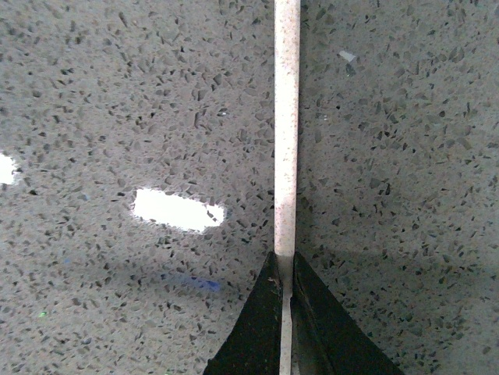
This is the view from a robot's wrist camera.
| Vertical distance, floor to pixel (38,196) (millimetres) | 0 |
